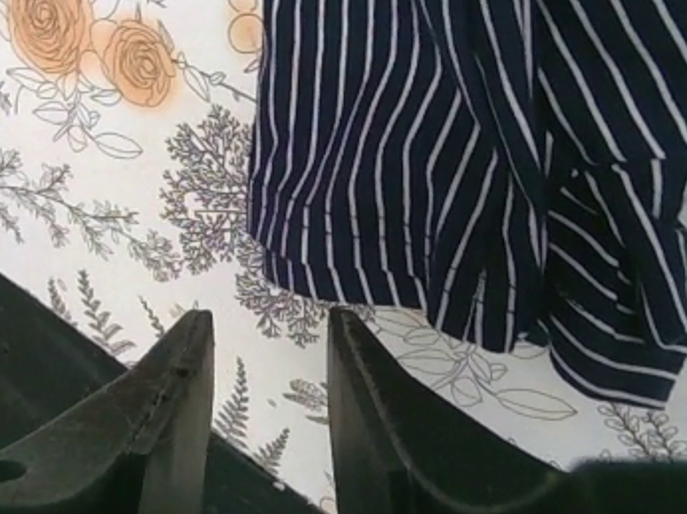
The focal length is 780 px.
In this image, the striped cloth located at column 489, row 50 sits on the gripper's right.
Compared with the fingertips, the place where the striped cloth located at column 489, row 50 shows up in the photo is higher.
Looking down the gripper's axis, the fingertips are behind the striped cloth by 0.039 m.
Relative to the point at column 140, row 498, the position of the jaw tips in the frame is higher.
